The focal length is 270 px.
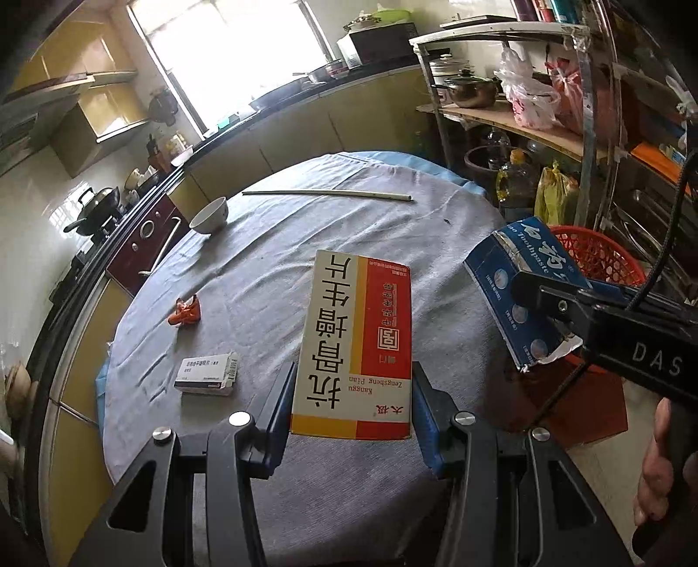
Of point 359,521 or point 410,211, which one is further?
point 410,211

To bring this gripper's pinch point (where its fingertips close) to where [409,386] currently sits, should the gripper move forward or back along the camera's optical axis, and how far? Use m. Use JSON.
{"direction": "back", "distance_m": 0.029}

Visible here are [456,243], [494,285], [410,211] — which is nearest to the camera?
[494,285]

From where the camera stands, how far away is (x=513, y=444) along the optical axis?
6.4 centimetres

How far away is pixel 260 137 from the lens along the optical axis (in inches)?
47.75

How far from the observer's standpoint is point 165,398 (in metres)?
0.307

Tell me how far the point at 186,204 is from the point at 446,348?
138.3 centimetres

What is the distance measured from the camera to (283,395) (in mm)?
91

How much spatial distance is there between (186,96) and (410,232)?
7.038 ft

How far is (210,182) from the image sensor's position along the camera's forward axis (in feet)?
4.255

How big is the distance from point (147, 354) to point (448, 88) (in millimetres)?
1140

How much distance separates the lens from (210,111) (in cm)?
145.3

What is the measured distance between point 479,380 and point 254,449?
183 millimetres

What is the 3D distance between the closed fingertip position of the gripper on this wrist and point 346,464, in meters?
0.115

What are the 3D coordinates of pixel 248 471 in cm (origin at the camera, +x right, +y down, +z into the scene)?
(-2.9, 5.0, 6.2)

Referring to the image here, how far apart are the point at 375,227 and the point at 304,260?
11.0cm

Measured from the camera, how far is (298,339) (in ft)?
0.935

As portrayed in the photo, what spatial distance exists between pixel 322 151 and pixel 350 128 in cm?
21.2

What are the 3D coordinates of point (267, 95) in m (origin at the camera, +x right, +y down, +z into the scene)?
(-0.454, -1.139, 1.124)

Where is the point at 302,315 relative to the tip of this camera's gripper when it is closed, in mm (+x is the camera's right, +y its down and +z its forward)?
(-53, -16, 180)

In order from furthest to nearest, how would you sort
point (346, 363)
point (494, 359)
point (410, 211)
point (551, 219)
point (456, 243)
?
1. point (551, 219)
2. point (410, 211)
3. point (456, 243)
4. point (494, 359)
5. point (346, 363)

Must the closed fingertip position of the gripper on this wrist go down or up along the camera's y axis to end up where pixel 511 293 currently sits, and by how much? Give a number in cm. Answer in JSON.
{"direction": "up", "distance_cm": 3.8}

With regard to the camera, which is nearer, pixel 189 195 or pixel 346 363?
pixel 346 363

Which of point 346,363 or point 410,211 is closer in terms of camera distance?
point 346,363

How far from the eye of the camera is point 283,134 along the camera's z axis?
123.4 cm

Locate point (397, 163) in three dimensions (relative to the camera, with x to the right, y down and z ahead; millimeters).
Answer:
(98, -270, 480)

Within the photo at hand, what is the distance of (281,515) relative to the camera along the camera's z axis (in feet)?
0.564
